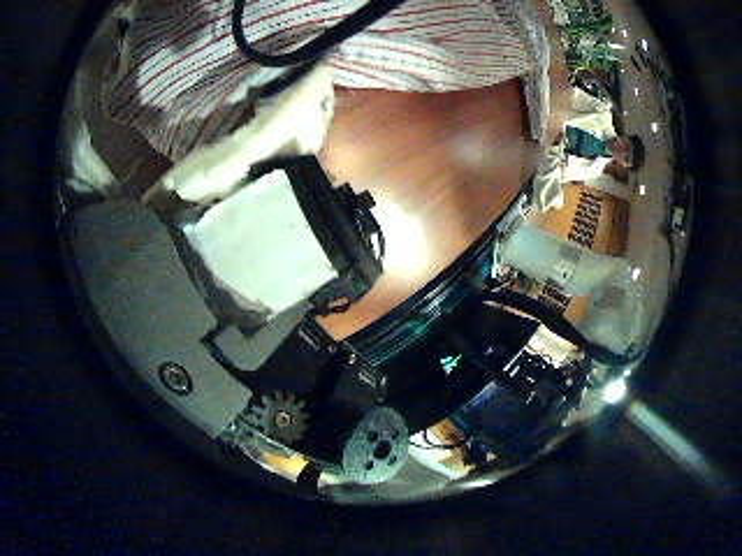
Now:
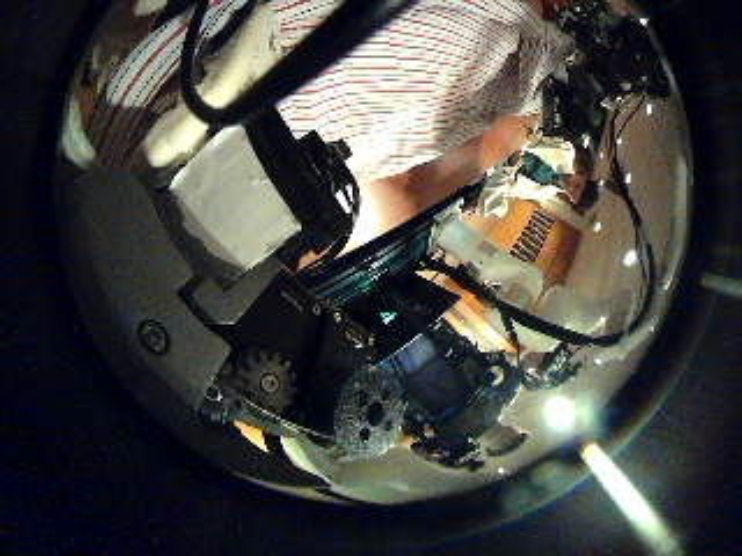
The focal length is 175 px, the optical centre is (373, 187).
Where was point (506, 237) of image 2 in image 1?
[560, 228]
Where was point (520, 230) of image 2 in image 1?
[572, 218]
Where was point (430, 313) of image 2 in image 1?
[504, 353]
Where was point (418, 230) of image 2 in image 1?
[479, 252]
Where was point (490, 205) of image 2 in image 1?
[547, 196]
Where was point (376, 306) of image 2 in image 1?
[433, 354]
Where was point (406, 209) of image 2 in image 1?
[468, 228]
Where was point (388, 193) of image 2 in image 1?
[431, 205]
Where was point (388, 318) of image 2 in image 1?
[450, 364]
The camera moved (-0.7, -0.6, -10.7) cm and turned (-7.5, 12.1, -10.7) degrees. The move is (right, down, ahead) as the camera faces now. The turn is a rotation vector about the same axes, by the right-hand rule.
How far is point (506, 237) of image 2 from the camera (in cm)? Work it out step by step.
Same point in image 1: (560, 228)
Lens distortion: too large to triangulate
Depth ≈ 414.9 cm
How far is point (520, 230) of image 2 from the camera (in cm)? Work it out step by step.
Same point in image 1: (572, 218)
Lens distortion: too large to triangulate
Depth ≈ 393.7 cm
